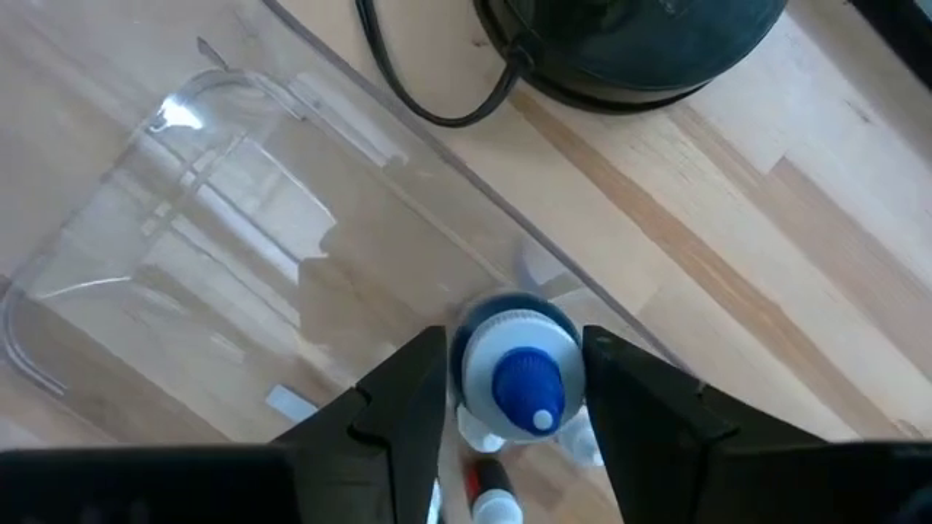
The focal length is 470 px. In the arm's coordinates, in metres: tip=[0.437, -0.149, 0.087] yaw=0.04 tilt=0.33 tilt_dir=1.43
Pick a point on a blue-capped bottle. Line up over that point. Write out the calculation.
Blue-capped bottle: at (520, 374)
Where the gripper would land: (519, 342)
Gap right in the image ~ -0.003 m
Gap up in the image ~ -0.002 m
Image right, in the arm's axes = (cos(yaw), sin(yaw)) = (cos(0.04), sin(0.04)) = (0.999, 0.040)
Image up, in the arm's axes = (-sin(yaw), cos(yaw)) = (-0.040, 0.999)
Move = gap right * image right + gap up * image up = -0.003 * (0.999, 0.040) + (-0.002) * (-0.040, 0.999) = (-0.003, -0.002) m
Goal = tip + move = (0.437, -0.149) + (-0.003, -0.002) = (0.434, -0.151) m
Length of the move = sqrt((-0.003)**2 + (-0.002)**2) = 0.004 m
Already lined up (within 0.02 m)? 0.004 < 0.02, so yes
